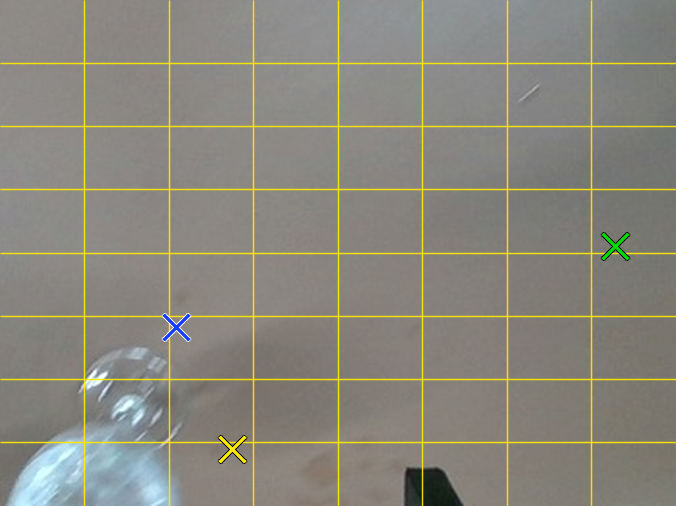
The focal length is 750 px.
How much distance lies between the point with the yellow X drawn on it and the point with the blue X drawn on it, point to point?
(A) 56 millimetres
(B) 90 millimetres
(B) 90 millimetres
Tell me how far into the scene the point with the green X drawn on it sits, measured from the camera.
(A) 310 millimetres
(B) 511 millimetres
(B) 511 millimetres
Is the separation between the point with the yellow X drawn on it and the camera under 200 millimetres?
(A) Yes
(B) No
(B) No
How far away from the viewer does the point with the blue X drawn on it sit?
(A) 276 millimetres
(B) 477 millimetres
(B) 477 millimetres
